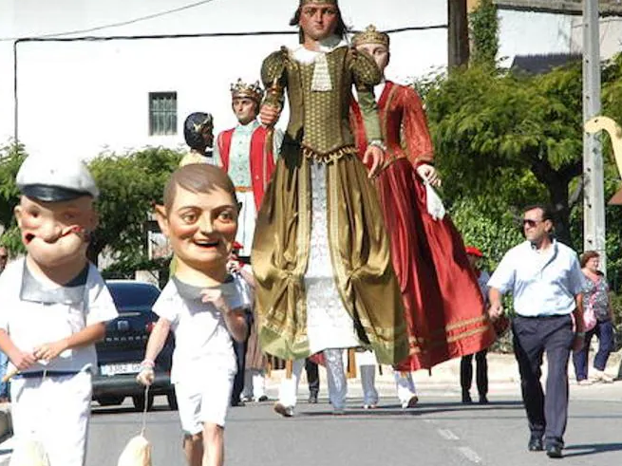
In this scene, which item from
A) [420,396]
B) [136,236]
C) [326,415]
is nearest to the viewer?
[326,415]

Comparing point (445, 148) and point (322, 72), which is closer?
point (322, 72)

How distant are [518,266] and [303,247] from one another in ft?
4.93

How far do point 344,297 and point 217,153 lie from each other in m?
4.59

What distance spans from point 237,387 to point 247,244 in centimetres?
231

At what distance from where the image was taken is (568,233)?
123ft

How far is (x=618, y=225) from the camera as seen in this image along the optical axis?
36.0 metres

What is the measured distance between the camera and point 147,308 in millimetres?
22517

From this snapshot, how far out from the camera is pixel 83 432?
31.6 ft

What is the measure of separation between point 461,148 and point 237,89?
791 inches

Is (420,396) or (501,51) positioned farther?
(501,51)

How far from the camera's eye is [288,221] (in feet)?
46.9

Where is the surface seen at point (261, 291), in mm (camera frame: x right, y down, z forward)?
(-341, 406, 14260)

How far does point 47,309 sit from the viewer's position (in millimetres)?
9598

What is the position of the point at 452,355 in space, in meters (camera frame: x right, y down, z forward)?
(1.00, 0.87, 14.70)

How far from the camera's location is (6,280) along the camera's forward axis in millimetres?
9682

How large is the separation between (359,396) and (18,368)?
14.3 meters

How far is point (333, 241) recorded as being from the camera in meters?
14.2

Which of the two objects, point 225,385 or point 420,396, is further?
point 420,396

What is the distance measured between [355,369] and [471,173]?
9.77 metres

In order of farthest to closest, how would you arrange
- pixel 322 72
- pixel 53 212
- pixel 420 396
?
pixel 420 396 → pixel 322 72 → pixel 53 212

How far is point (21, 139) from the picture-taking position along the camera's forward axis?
55473 millimetres

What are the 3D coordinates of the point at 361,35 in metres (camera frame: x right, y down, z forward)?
(0.38, -1.49, 15.59)
